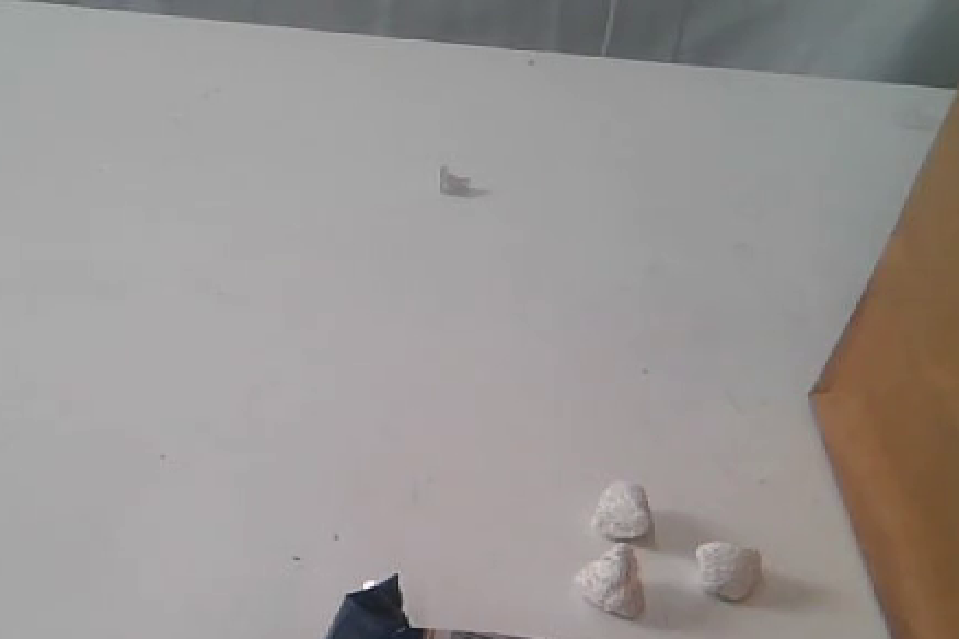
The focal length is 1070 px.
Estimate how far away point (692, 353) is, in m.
0.379
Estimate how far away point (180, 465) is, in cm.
32.1
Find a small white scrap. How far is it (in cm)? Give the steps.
Pixel: (728, 565)
Opposite edges: (699, 571), (760, 571)
Apparent size = 760 - 699 = 61 px
Physical size ≈ 1.6 cm
Depth = focal length · physical size / apparent size = 1070 · 1.6 / 61 = 28.1 cm
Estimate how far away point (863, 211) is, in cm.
45.5
